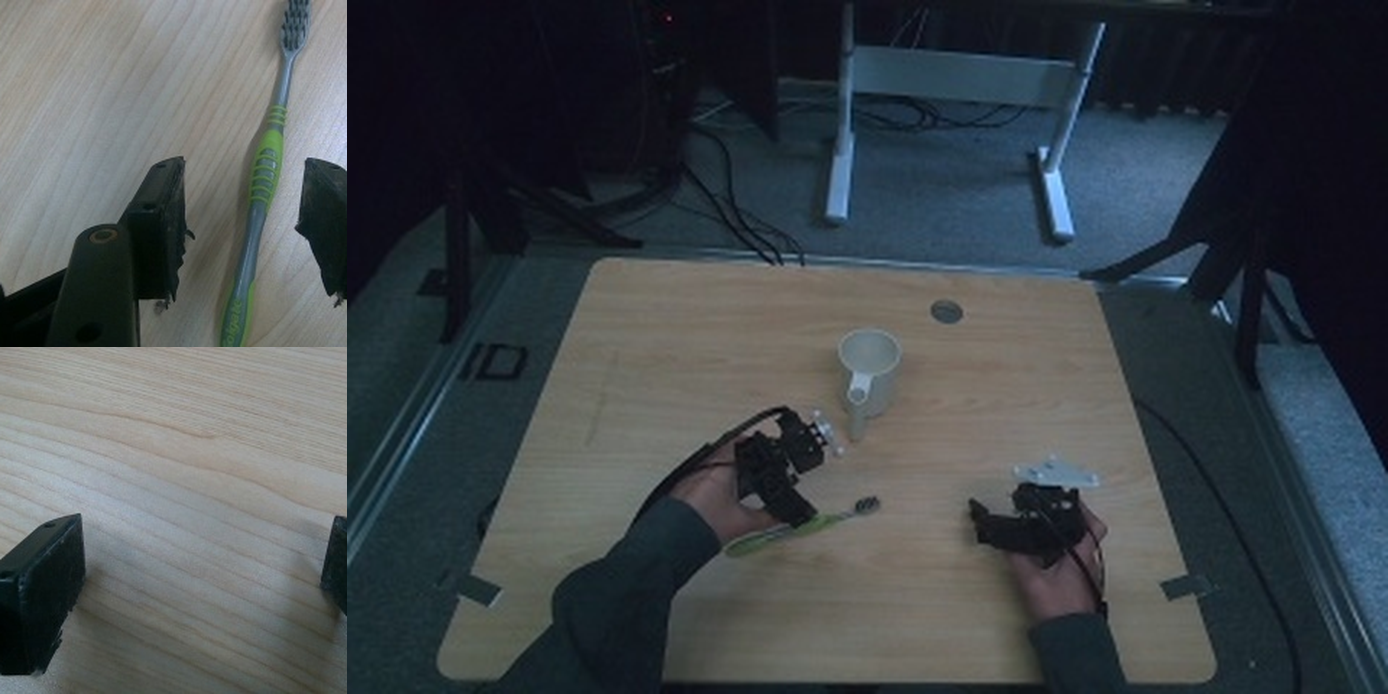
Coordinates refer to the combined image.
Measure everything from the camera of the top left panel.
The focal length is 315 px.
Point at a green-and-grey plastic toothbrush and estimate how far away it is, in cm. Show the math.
Pixel: (263, 188)
Endpoints: (252, 170), (279, 176)
Span in pixels = √((279 - 252)² + (176 - 170)²) = 28 px
Actual span ≈ 1.3 cm
Depth = focal length · actual span / span in pixels = 315 · 1.3 / 28 = 14.6 cm
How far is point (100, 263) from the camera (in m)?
0.063
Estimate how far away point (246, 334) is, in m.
0.154
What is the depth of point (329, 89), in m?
0.152
